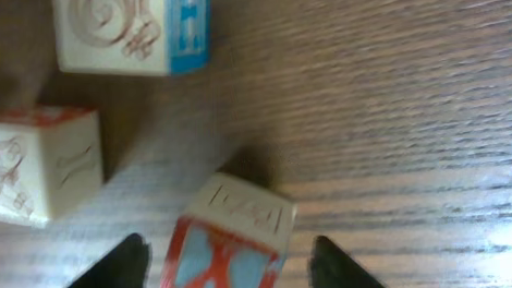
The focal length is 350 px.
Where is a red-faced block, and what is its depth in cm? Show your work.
Position in the image: (224, 255)
Opposite edges: (175, 230), (280, 270)
Size in the image = √((280 − 175)² + (270 − 230)²) = 112 px
Real size ≈ 3.2 cm
Distance from the camera = focal length × real size ÷ size in the image = 350 × 3.2 ÷ 112 = 10.0 cm
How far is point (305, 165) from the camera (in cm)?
12.1
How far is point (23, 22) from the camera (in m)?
0.140
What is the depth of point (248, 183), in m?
0.128
